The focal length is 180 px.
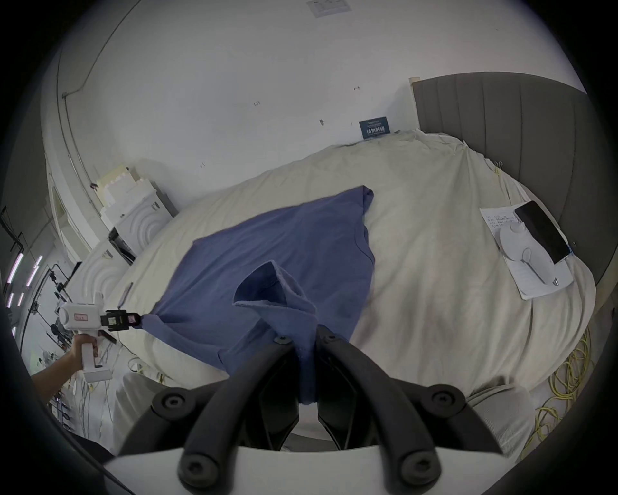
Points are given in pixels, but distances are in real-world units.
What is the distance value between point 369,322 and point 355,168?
1.765ft

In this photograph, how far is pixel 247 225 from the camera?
1.834 ft

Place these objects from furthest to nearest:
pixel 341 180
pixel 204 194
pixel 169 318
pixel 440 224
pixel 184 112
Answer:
1. pixel 204 194
2. pixel 184 112
3. pixel 341 180
4. pixel 169 318
5. pixel 440 224

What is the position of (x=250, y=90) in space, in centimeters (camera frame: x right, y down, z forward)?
(-37.4, -100.1, 84.2)

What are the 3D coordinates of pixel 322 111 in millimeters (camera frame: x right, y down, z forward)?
(80, -834, 923)

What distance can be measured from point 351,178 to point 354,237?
0.287 metres

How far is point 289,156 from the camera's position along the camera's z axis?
1145 millimetres

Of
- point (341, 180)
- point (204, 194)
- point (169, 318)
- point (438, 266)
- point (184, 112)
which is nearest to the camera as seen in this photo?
point (438, 266)

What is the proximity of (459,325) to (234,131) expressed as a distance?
1447 mm

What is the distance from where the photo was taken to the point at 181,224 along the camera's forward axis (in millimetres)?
1000

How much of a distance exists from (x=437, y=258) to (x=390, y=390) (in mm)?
265

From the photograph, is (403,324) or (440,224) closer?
(403,324)

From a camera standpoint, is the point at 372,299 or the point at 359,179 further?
the point at 359,179

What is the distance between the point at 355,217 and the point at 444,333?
0.900 ft

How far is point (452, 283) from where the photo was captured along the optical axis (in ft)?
0.684

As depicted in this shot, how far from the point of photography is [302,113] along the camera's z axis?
0.942 m

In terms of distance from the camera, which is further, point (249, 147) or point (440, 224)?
point (249, 147)

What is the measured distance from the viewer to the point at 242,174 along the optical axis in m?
1.264

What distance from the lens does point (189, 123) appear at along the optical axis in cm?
97.9

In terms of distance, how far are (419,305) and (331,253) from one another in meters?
0.179

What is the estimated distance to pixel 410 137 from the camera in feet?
2.273

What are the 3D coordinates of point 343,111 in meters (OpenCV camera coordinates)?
(0.211, -0.833, 0.903)

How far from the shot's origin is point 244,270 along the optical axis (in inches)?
15.99
